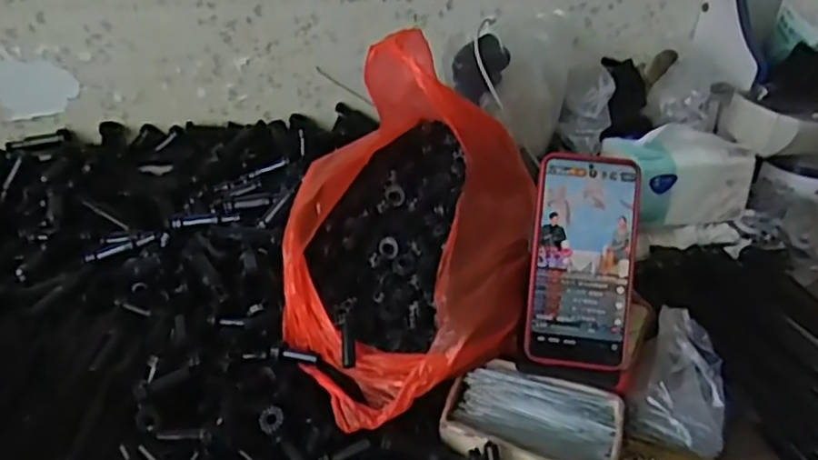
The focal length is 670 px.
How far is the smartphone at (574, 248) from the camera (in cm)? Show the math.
Edges: (595, 156), (576, 368)
Real size parallel to the image plane ≈ 16.6 cm
Size in the image = √((595 − 576)² + (368 − 156)²) = 213 px
Distance = focal length × real size ÷ size in the image = 670 × 16.6 ÷ 213 = 52.2 cm
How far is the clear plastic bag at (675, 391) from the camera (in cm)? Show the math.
Edges: (675, 307), (675, 449)
Real size parallel to the image plane ≈ 11.4 cm
Size in the image = 449 − 307 = 142 px
Distance = focal length × real size ÷ size in the image = 670 × 11.4 ÷ 142 = 53.8 cm
